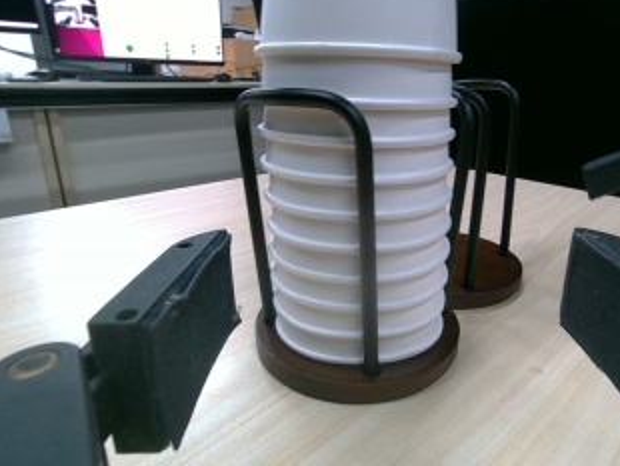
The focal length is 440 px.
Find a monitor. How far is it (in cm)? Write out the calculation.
Position in the image: (143, 27)
Edges: (45, 30), (221, 30)
Size in the image = 221 - 45 = 176 px
Real size ≈ 56.8 cm
Depth = focal length · real size / size in the image = 440 · 56.8 / 176 = 142.0 cm
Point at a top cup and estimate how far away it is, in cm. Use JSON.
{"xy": [367, 15], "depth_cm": 14.9}
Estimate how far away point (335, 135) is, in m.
0.160
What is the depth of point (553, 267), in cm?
32.9
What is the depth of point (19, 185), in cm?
119.2
